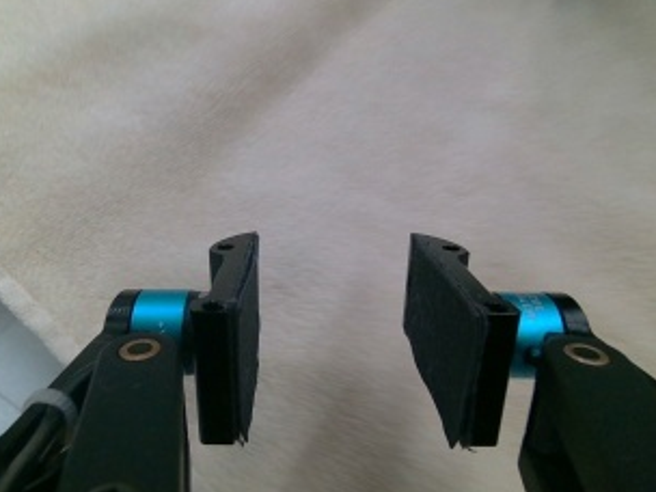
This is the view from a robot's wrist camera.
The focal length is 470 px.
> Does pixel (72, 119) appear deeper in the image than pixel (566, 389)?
Yes.
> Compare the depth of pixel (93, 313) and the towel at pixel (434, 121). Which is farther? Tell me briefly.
The towel at pixel (434, 121), by depth.
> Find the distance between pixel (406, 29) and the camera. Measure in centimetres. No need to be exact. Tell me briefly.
Estimated at 24 centimeters.
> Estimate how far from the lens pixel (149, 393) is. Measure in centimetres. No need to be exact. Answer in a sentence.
It's 6 centimeters away.
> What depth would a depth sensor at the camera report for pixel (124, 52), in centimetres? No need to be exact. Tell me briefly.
19 centimeters from the camera.
